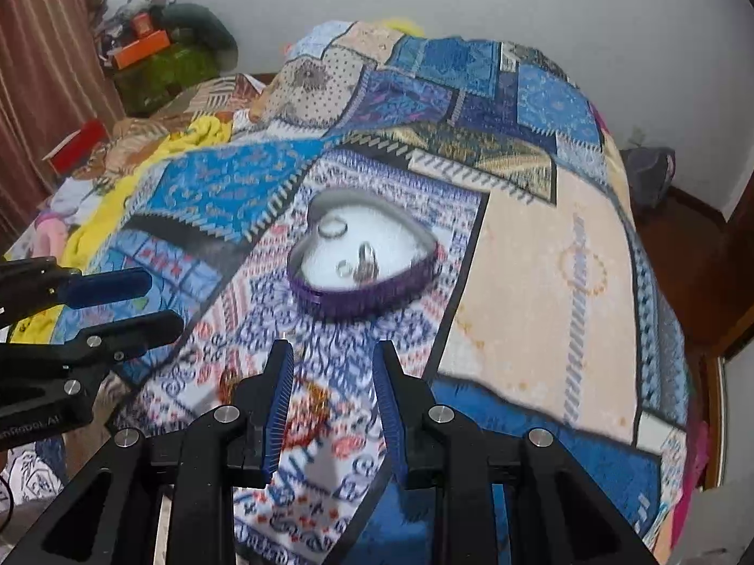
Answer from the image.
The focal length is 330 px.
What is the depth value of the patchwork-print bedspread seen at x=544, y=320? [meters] 0.206 m
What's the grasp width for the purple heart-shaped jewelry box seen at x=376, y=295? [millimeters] 91 mm
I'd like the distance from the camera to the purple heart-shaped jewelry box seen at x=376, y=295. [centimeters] 20.4 cm
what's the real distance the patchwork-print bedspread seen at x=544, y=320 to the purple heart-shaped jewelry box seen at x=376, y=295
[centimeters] 13.1 cm
